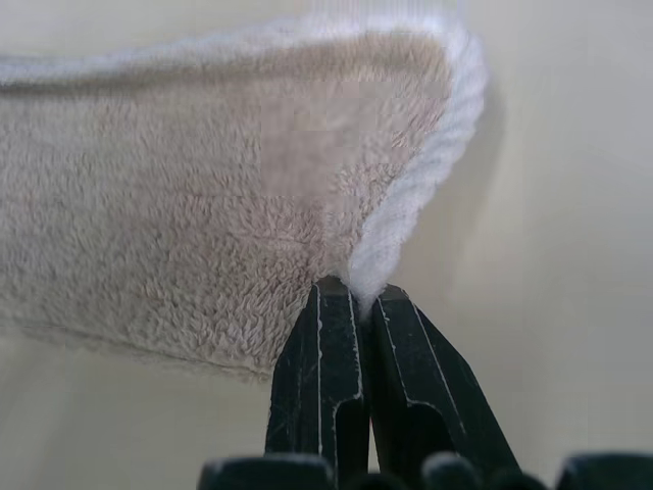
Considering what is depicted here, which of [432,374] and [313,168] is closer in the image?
[432,374]

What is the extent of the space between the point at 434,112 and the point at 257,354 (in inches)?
2.94

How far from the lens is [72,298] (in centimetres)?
10.1

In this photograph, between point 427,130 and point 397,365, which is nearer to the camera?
point 397,365

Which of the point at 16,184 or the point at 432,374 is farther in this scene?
the point at 16,184

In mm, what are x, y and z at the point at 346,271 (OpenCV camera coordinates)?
(5, 6, 90)

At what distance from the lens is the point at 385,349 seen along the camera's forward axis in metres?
0.067

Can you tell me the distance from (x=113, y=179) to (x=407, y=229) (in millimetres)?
83

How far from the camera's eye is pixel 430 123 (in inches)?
4.08

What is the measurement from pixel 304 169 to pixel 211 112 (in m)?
0.036

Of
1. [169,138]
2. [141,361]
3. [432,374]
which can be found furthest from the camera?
[169,138]

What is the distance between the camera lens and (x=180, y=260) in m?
0.102

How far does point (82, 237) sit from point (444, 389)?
98mm

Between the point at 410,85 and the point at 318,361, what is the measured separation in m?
0.081

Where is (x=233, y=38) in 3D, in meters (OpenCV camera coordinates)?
(-0.028, -0.064, 0.125)

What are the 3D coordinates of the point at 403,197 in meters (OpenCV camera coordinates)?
(0.019, -0.011, 0.093)

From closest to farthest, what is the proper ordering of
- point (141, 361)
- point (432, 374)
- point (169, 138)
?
point (432, 374) < point (141, 361) < point (169, 138)

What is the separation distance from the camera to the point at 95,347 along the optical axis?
95 mm

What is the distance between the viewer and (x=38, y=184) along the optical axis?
0.116 metres

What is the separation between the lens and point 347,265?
0.091m

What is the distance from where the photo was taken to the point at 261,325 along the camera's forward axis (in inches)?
3.69

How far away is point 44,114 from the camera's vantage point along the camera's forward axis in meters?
0.128
